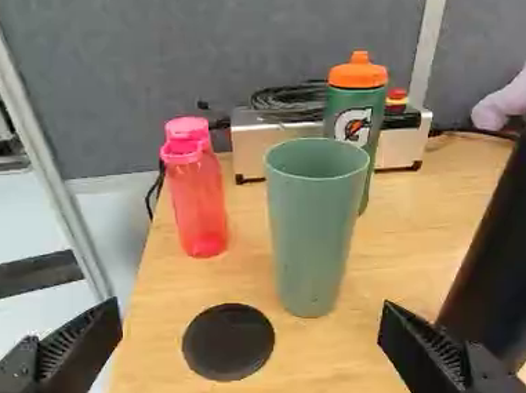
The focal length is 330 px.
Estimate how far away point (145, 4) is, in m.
0.616
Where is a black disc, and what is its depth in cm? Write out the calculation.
Position in the image: (231, 337)
Edges: (182, 342), (274, 342)
Size in pixels = 274 - 182 = 92 px
Real size: about 9.1 cm
Depth = focal length * real size / size in pixels = 330 * 9.1 / 92 = 32.6 cm
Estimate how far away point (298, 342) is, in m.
0.326
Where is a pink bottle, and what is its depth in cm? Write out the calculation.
Position in the image: (193, 178)
Edges: (179, 117), (212, 255)
Size in pixels = sqrt((212 - 179)^2 + (255 - 117)^2) = 142 px
Real size: about 17.7 cm
Depth = focal length * real size / size in pixels = 330 * 17.7 / 142 = 41.1 cm
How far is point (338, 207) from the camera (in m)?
0.267
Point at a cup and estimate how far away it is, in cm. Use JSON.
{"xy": [329, 199], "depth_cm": 26.0}
